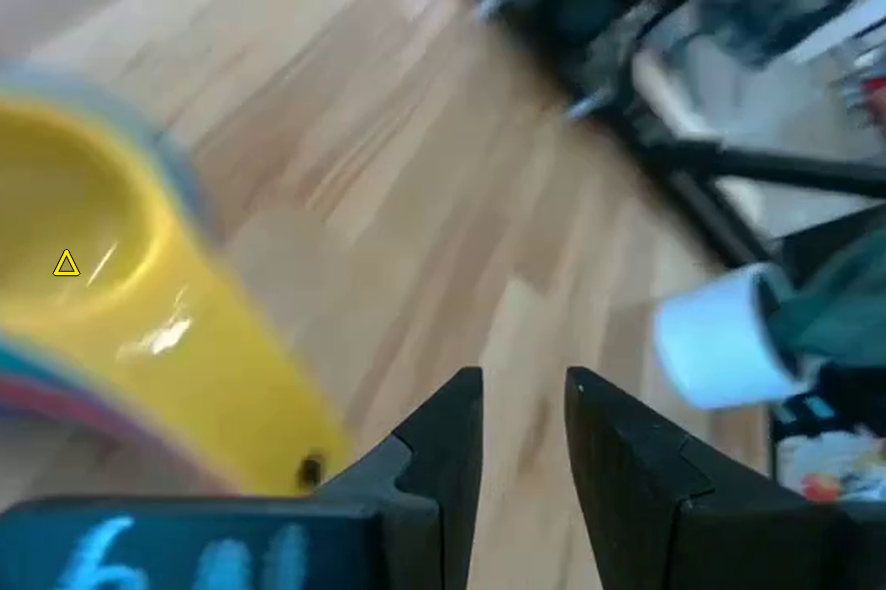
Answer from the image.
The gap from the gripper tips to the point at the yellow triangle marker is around 110 millimeters.
